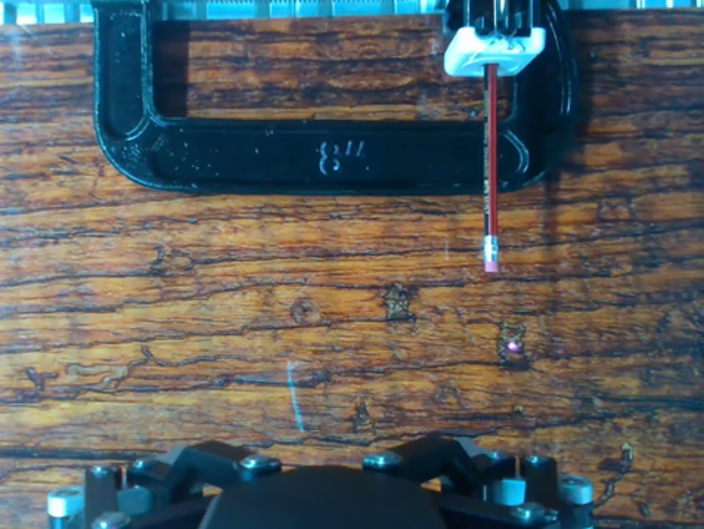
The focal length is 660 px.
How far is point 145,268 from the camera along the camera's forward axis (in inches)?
16.44

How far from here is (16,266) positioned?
16.29 inches

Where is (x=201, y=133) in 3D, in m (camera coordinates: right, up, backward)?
(-0.092, 0.080, -0.405)

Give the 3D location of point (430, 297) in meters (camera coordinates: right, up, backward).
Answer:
(0.050, -0.021, -0.426)

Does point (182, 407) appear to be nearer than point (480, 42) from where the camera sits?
No

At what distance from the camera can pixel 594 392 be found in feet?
1.414

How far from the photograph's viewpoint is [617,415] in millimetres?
432

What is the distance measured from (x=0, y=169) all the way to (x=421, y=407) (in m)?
0.304

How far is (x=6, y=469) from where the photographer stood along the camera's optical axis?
0.414 meters

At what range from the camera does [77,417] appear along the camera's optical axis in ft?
1.365

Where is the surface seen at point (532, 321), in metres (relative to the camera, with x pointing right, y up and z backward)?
(0.115, -0.036, -0.429)

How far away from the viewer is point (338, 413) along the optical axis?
1.389 ft

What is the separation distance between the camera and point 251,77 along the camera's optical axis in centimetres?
42.0

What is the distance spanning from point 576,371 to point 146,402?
0.273 metres

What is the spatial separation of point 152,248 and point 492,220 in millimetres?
209

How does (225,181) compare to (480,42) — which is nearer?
(480,42)

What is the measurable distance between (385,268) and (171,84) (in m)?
0.178

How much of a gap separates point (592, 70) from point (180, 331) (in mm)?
310

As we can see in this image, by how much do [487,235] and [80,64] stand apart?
0.273m

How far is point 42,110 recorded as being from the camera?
414mm
